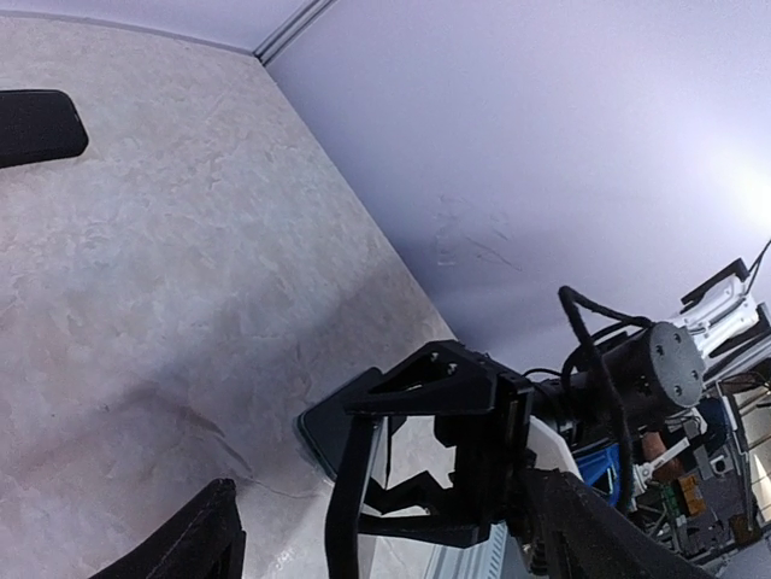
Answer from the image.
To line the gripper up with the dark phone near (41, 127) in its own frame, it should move 271 millimeters left and 97 millimeters up.
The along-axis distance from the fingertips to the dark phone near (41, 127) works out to 210 millimeters.
